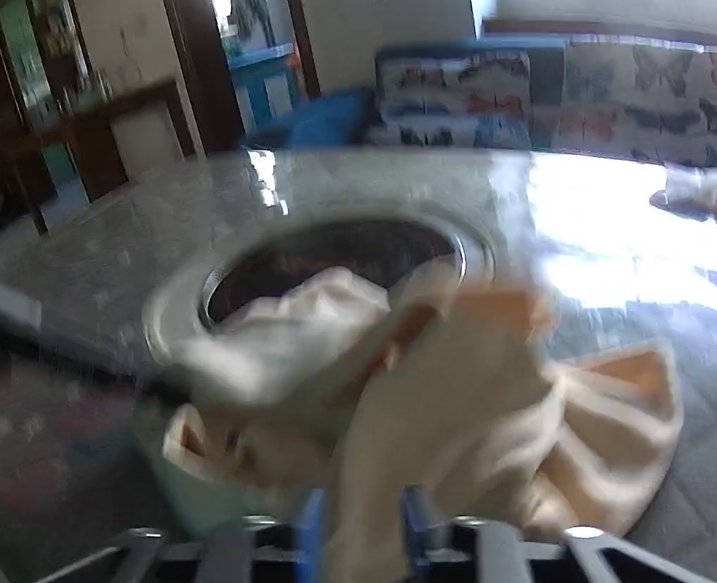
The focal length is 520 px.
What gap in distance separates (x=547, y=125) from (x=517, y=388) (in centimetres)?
179.5

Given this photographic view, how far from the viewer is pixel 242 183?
73.3 cm

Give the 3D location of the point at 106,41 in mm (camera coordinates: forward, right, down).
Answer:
(2745, -1535, -1616)

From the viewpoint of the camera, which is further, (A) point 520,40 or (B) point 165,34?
(B) point 165,34

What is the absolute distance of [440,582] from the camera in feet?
0.266

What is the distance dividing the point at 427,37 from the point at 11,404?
2.095m

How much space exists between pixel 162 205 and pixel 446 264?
1.607ft

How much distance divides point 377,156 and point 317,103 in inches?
50.85

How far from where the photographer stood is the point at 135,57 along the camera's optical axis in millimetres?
2727

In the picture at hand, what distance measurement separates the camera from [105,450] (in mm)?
302

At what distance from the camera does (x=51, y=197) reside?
13.841ft

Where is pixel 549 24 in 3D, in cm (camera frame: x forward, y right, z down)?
(195.1, 79.9, -117.6)

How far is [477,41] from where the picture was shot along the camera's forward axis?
1.852 metres

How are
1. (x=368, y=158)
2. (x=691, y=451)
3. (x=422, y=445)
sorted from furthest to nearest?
(x=368, y=158), (x=691, y=451), (x=422, y=445)

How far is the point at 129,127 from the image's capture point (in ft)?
9.973

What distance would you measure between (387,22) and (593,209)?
6.258ft

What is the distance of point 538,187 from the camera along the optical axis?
0.540m

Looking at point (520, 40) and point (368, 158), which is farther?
point (520, 40)

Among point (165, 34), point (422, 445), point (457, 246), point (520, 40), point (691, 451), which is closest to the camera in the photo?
point (422, 445)

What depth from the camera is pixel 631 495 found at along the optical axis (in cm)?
19.3

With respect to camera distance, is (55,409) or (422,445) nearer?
(422,445)

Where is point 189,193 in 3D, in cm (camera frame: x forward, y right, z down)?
(75.9, -25.3, -15.3)

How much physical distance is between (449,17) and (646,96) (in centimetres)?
86.0
